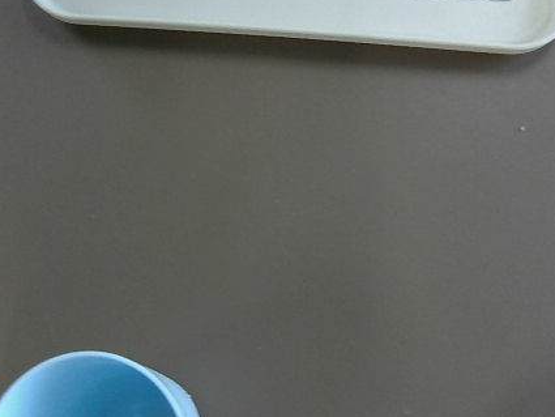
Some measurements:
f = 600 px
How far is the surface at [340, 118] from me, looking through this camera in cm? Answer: 32.8 cm
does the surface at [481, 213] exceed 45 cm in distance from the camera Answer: no
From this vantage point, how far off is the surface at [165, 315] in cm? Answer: 30.7 cm
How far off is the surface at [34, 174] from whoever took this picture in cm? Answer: 32.8 cm
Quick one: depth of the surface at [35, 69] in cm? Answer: 34.4 cm
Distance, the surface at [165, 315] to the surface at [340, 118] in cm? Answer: 14.0 cm
